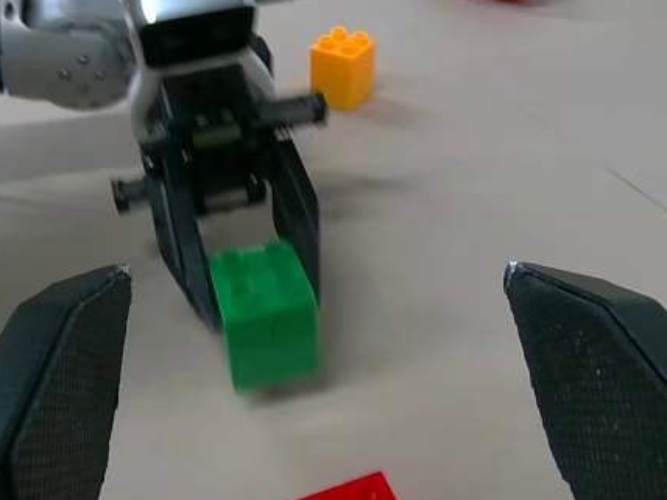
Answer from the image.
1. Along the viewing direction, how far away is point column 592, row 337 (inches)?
3.2 in
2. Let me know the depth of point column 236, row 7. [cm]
21.3 cm
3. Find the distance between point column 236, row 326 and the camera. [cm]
20.2 cm
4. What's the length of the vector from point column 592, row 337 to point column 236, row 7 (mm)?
176 mm
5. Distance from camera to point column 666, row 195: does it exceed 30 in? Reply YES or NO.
NO
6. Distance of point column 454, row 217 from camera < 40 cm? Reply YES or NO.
YES
